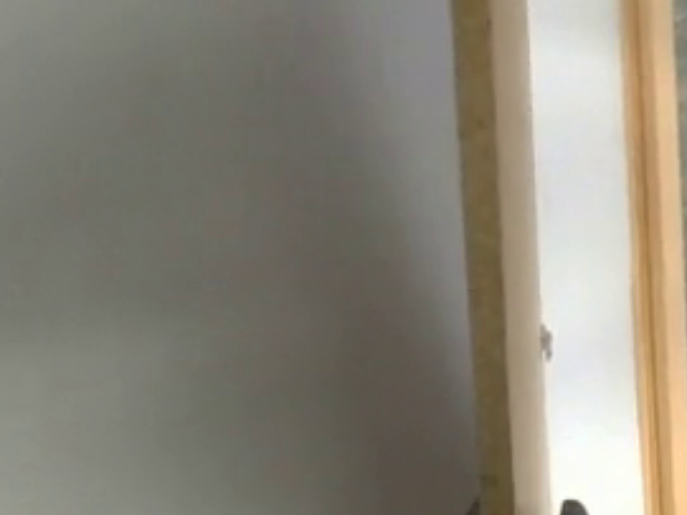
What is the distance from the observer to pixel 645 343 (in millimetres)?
453

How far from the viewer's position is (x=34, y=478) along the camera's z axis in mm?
315

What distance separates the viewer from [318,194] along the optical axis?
0.373 m

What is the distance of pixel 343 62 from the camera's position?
38.2 cm

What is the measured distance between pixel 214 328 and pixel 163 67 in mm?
77

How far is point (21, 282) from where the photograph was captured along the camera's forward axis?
317 mm

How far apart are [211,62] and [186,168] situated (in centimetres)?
3.4

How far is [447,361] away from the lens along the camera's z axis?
401mm

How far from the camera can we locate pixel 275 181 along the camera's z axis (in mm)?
364

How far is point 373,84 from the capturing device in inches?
15.30

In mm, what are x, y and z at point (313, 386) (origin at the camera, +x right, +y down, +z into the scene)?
(-9, 43, 368)

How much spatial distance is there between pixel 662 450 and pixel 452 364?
0.380 ft

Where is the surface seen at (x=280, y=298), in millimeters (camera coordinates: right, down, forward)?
(-18, 14, 362)

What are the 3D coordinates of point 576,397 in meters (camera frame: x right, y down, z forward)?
(0.094, 0.056, 0.434)

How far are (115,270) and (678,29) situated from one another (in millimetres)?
288

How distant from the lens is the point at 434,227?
0.401 meters

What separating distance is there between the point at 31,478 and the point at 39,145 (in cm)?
8.9
